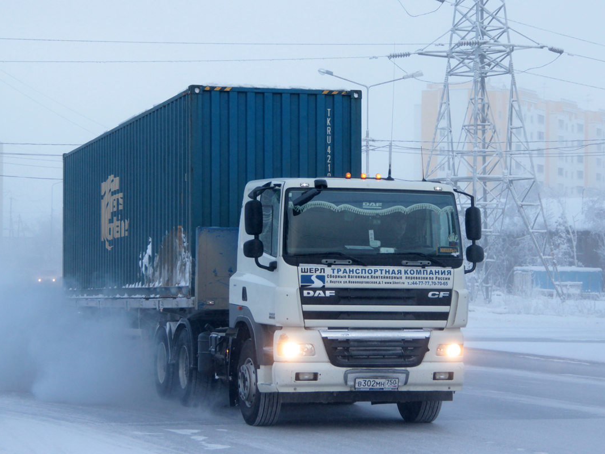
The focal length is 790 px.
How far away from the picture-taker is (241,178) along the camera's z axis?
1008cm

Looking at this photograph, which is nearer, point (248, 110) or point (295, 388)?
point (295, 388)

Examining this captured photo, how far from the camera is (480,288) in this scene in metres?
41.5

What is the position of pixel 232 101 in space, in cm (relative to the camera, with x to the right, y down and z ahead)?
(-90, -161, 1014)

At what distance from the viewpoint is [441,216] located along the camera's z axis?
8.10 meters

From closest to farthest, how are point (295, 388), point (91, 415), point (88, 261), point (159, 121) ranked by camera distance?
point (295, 388)
point (91, 415)
point (159, 121)
point (88, 261)

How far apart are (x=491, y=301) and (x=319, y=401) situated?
3441cm

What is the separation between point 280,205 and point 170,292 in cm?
314

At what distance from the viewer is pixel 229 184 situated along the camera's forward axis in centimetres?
1002

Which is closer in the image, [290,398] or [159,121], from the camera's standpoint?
[290,398]

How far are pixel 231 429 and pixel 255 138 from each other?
12.5 ft

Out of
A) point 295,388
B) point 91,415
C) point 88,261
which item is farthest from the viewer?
point 88,261

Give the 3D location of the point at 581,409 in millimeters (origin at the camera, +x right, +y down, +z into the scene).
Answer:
(3486, 2278, 9920)

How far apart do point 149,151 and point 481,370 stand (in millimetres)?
7426

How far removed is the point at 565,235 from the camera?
67.6m

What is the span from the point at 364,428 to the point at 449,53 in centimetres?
3032

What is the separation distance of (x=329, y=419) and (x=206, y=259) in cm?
237

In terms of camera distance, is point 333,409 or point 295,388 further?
point 333,409

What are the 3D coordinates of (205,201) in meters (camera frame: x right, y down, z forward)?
(-1.21, -0.32, 9.90)

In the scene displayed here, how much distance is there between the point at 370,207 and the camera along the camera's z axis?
26.2ft

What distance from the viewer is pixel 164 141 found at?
10.9 meters

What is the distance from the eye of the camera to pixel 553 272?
50.1m

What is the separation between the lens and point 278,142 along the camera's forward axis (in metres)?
10.3
